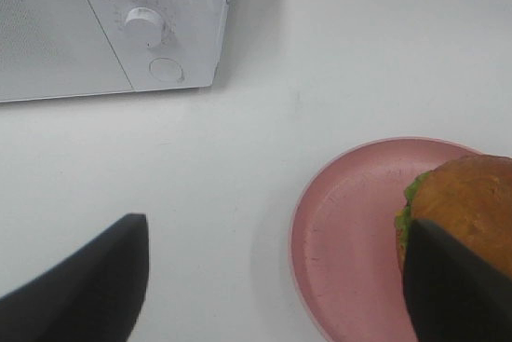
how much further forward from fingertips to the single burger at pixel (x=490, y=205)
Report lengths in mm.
146 mm
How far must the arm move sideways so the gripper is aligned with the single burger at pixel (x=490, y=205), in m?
0.130 m right
